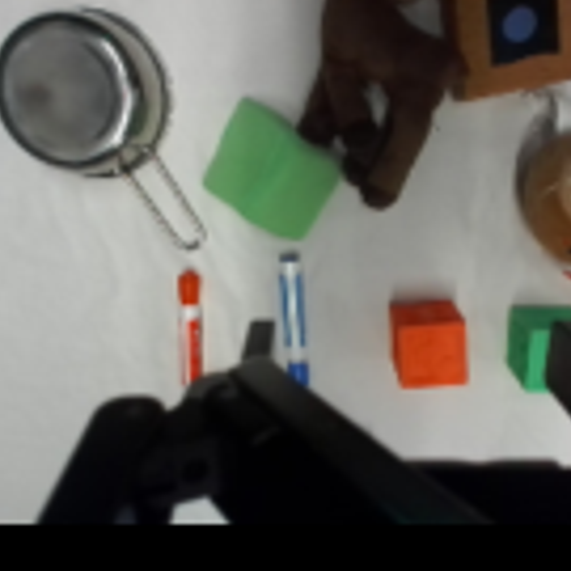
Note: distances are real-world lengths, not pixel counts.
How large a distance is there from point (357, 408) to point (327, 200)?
203mm

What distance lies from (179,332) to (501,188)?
315 millimetres

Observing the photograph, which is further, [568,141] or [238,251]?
[238,251]

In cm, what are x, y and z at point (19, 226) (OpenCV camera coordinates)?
(-23.7, -5.3, 46.8)

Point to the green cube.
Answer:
[543,344]

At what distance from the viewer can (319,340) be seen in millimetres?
477

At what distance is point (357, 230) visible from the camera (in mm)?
444

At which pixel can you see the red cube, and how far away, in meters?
(429, 340), 0.420 meters

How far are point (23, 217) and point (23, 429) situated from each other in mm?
217

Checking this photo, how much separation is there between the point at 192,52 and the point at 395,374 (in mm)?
334

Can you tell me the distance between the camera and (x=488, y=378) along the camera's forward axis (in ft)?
1.565

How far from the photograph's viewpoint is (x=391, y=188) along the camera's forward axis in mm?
383

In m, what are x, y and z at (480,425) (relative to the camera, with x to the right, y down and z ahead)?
(0.189, 0.135, 0.492)

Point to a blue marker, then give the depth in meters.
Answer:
(293, 315), 0.455 meters

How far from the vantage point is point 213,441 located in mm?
103

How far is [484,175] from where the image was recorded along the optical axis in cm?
42.2

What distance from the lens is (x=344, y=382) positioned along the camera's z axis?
48.8 centimetres

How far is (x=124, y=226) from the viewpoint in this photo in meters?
0.459

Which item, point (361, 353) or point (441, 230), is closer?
point (441, 230)

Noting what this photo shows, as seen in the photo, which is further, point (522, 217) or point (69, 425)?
point (69, 425)
